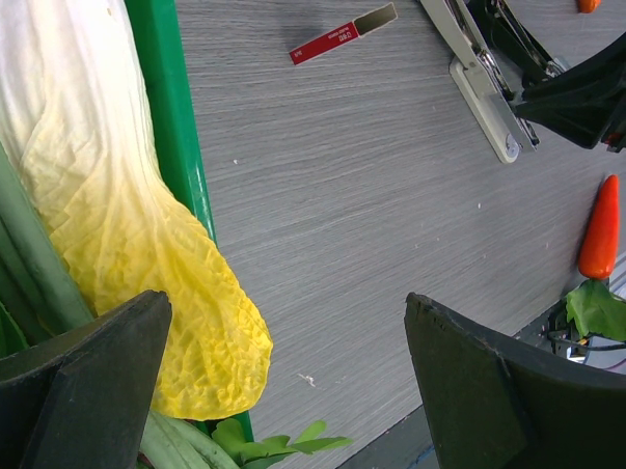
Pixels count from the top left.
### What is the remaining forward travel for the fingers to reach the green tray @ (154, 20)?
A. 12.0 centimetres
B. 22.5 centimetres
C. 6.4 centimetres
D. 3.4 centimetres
A

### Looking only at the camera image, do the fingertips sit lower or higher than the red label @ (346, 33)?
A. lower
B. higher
A

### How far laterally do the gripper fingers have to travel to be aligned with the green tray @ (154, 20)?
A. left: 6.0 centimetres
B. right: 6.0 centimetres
A

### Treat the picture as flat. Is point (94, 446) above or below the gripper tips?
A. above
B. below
B

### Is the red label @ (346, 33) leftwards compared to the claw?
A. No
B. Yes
A

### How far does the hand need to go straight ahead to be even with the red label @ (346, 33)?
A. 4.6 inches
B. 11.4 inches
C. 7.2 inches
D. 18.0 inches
C

